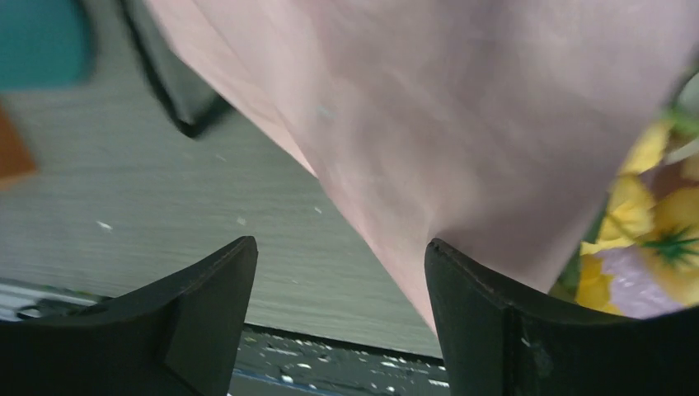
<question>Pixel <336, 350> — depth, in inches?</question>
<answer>13in</answer>
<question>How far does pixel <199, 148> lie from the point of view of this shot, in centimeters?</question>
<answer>31cm</answer>
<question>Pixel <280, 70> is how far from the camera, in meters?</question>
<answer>0.15m</answer>
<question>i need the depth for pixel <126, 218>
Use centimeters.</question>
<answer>38cm</answer>
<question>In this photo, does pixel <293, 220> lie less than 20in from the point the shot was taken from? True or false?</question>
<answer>true</answer>
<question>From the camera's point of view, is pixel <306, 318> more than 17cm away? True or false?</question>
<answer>true</answer>
